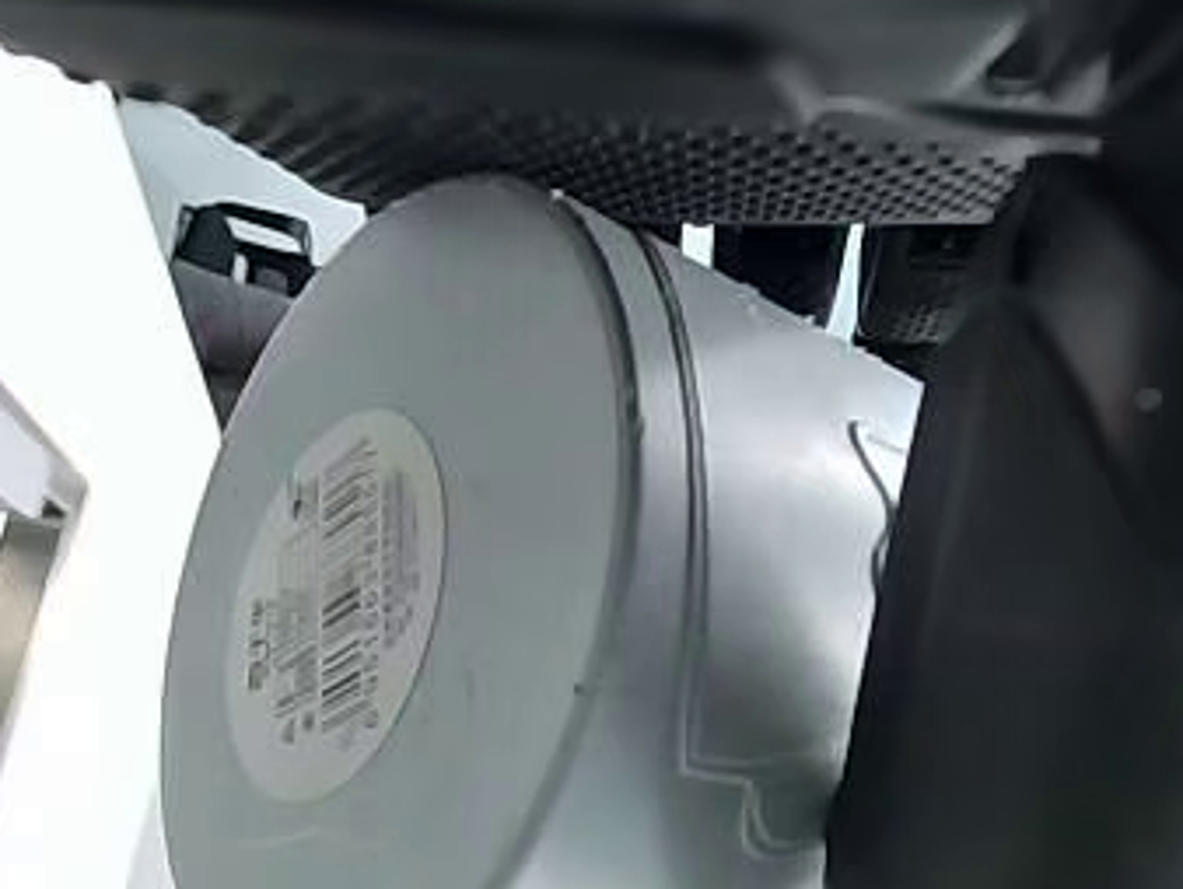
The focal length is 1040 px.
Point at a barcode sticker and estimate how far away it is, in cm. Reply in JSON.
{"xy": [344, 575], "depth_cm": 8.8}
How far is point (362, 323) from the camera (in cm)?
9.7
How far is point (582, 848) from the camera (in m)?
0.069
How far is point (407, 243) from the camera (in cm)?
9.5
